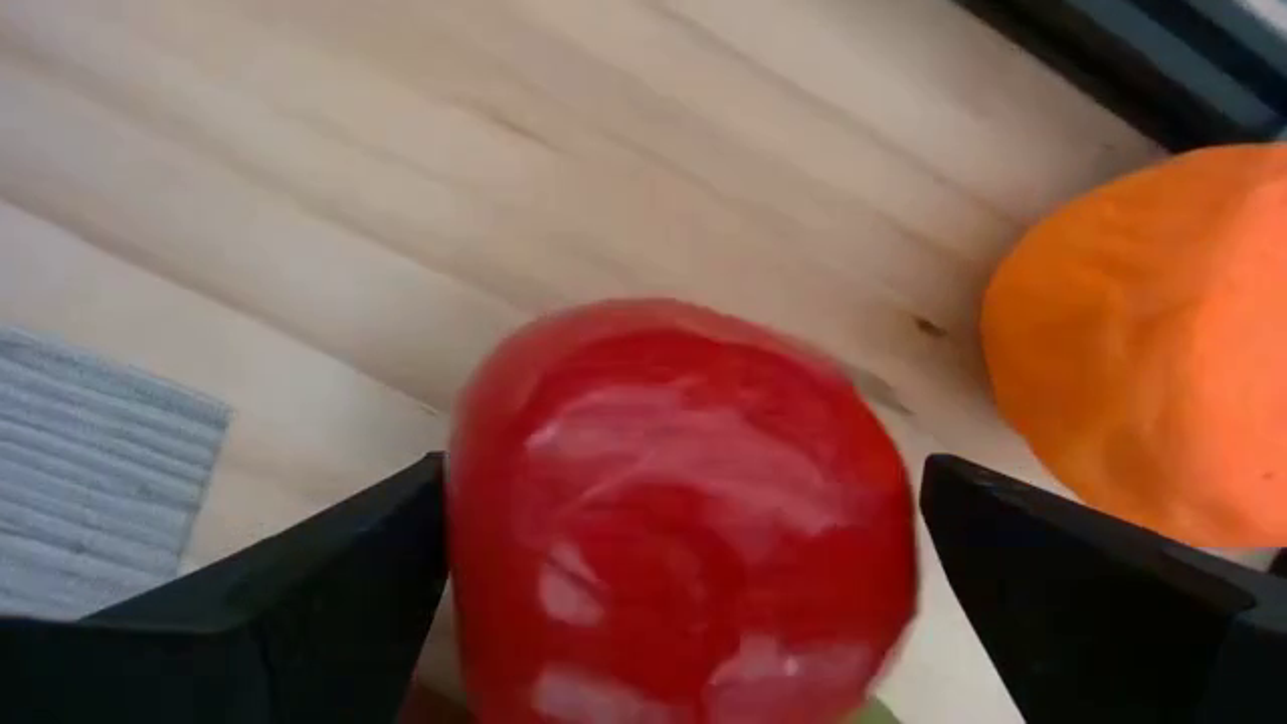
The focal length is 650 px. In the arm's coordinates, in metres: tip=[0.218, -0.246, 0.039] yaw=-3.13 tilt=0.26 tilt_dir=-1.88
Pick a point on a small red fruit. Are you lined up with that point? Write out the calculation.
Small red fruit: at (684, 501)
Spot straight below the gripper: (701, 478)
Gap right in the picture ≈ -0.006 m
Gap up in the picture ≈ 0.004 m
Picture right, in the arm's axes = (cos(yaw), sin(yaw)) = (cos(-3.13), sin(-3.13)) = (-1.000, -0.012)
Picture up, in the arm's axes = (-sin(yaw), cos(yaw)) = (0.012, -1.000)
Move = gap right · picture right + gap up · picture up = -0.006 · (-1.000, -0.012) + 0.004 · (0.012, -1.000) = (0.006, -0.004) m
New position = tip + move = (0.218, -0.246) + (0.006, -0.004) = (0.224, -0.250) m
Distance to move = √(0.006² + (-0.004)²) = 0.007 m
Lined up (within 0.02 m)? 0.007 < 0.02, so yes
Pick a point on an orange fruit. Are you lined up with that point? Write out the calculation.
Orange fruit: at (1155, 344)
Spot straight below the gripper: (701, 478)
Gap right in the picture ≈ 0.075 m
Gap up in the picture ≈ 0.022 m
Picture right, in the arm's axes = (cos(yaw), sin(yaw)) = (cos(-3.13), sin(-3.13)) = (-1.000, -0.012)
Picture up, in the arm's axes = (-sin(yaw), cos(yaw)) = (0.012, -1.000)
Move = gap right · picture right + gap up · picture up = 0.075 · (-1.000, -0.012) + 0.022 · (0.012, -1.000) = (-0.075, -0.023) m
New position = tip + move = (0.218, -0.246) + (-0.075, -0.023) = (0.143, -0.269) m
Distance to move = √((-0.075)² + (-0.023)²) = 0.078 m
Lined up (within 0.02 m)? 0.078 ≥ 0.02, so no
